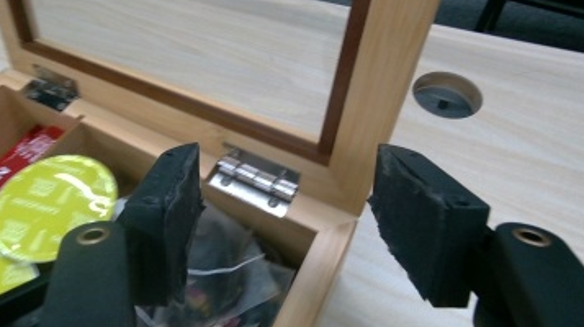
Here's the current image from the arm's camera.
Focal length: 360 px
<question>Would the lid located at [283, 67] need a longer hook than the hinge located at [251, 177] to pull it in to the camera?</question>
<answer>Yes</answer>
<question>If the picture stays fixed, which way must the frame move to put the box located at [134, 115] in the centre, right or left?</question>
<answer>Left</answer>
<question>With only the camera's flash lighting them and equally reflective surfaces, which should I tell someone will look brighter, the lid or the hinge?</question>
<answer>The hinge</answer>
